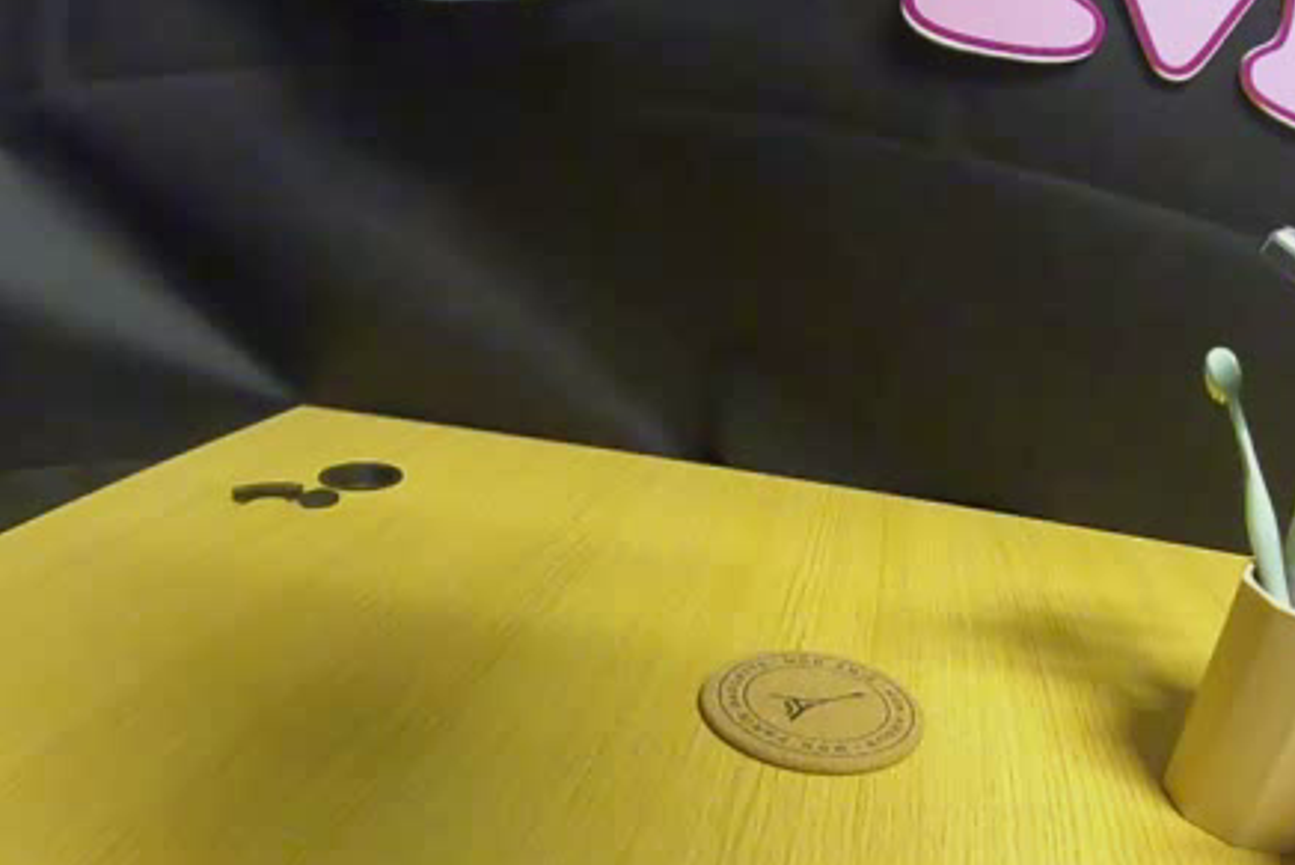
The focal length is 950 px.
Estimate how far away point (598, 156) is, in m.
0.530
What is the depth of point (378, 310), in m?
0.610
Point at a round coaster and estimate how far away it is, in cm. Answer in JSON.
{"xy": [803, 708], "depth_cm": 38.1}
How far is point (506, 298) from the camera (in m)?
0.598
